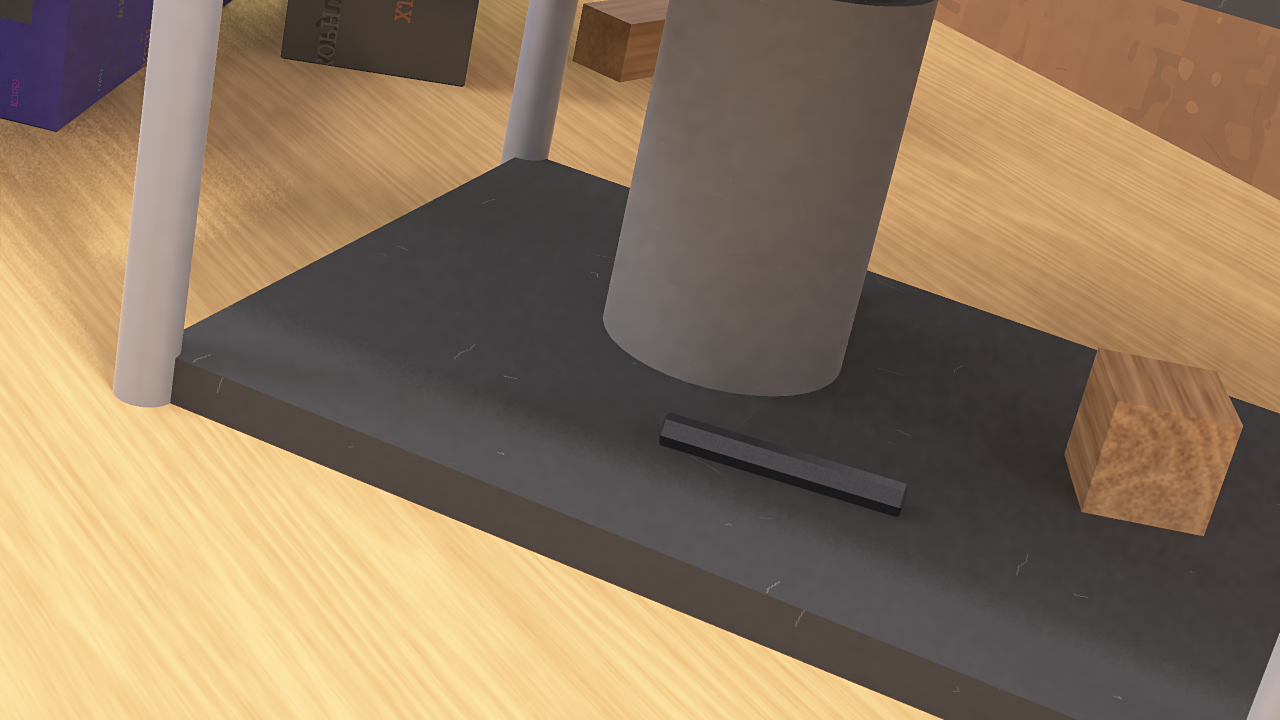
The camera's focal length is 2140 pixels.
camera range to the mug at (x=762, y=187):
56.4 centimetres
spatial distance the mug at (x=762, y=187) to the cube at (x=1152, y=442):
12.2 centimetres
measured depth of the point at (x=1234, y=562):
55.8 centimetres
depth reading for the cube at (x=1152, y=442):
55.7 centimetres
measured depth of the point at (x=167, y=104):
51.0 centimetres
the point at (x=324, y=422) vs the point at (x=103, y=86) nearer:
the point at (x=324, y=422)
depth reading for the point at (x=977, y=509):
55.6 centimetres
